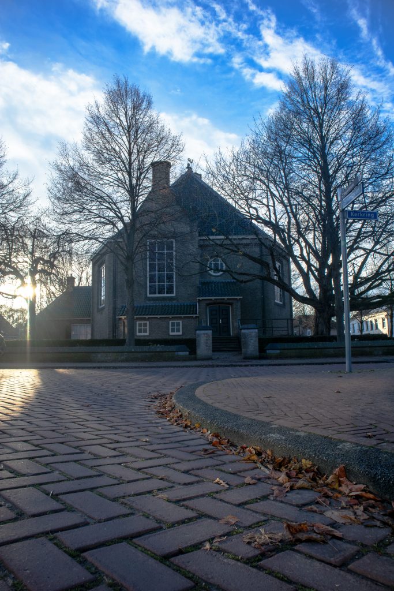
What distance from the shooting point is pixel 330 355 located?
71.6 ft

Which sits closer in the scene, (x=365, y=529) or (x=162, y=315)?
(x=365, y=529)

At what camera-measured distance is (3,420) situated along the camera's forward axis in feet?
17.1

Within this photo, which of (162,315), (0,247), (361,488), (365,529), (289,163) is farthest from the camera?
(162,315)

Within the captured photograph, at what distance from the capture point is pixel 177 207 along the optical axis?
24.9 m

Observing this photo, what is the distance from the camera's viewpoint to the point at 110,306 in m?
33.6

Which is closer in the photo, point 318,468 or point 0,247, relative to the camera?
point 318,468

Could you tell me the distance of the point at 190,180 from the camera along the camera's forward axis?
25172 mm

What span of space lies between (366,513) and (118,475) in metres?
1.64

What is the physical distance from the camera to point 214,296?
1256 inches

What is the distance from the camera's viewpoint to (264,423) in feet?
13.8

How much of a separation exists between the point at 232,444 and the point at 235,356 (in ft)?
73.3

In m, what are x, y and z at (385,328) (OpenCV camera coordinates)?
(31.54, 5.47, 73.50)

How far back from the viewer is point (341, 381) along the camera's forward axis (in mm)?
7965

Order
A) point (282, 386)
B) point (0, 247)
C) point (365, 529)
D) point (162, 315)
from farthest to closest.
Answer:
point (162, 315) → point (0, 247) → point (282, 386) → point (365, 529)

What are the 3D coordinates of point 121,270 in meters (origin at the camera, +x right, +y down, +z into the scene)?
(-5.82, -1.89, 33.78)

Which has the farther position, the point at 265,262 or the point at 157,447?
the point at 265,262

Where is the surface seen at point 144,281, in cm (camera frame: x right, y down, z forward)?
(-394, -106, 3291)

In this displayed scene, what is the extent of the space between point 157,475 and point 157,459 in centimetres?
48

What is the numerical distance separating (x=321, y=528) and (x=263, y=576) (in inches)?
22.4

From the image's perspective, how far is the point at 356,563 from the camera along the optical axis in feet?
6.15

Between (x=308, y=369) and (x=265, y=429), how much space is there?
11.4 metres

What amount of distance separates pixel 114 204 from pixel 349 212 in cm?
1525
